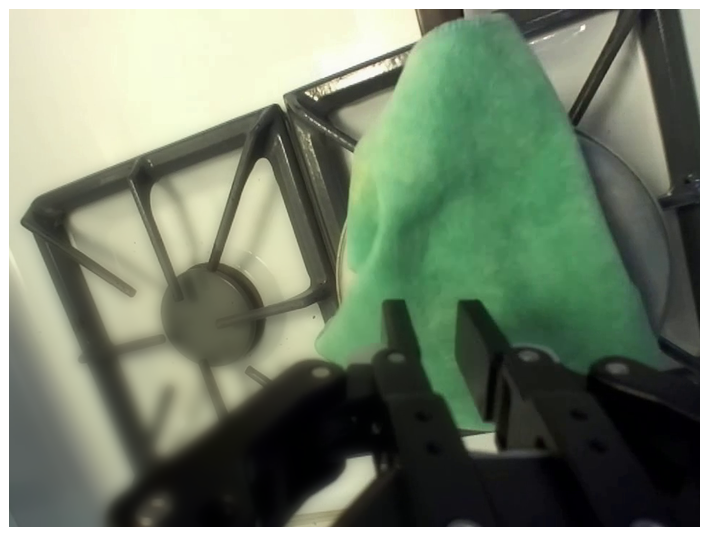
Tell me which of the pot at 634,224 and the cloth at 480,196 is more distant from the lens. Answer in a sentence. As for the pot at 634,224 and the cloth at 480,196, the farther away is the pot.
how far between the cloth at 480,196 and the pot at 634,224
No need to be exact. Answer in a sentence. As the crow flies, the cloth at 480,196 to the pot at 634,224 is 99 millimeters.
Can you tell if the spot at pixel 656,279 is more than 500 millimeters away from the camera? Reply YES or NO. NO
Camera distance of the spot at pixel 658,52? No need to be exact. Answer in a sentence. The image puts the spot at pixel 658,52 at a depth of 303 millimeters.
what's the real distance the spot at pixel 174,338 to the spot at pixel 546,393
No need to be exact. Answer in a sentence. A string stretched from the spot at pixel 174,338 to the spot at pixel 546,393 would measure 372 millimeters.
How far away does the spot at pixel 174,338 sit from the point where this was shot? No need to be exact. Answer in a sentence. The depth of the spot at pixel 174,338 is 427 millimeters.
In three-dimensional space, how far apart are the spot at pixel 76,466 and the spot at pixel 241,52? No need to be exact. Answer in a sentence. The distance of the spot at pixel 76,466 from the spot at pixel 241,52 is about 396 millimeters.
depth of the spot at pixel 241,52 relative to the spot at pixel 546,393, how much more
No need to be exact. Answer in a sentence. With the spot at pixel 546,393 set to zero depth, the spot at pixel 241,52 sits at 253 millimeters.
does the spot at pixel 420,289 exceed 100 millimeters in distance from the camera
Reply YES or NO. YES
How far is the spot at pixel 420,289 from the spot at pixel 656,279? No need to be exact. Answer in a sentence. The spot at pixel 420,289 and the spot at pixel 656,279 sit about 124 millimeters from each other.
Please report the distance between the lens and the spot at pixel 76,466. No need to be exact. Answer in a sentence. The camera sees the spot at pixel 76,466 at a depth of 480 millimeters.
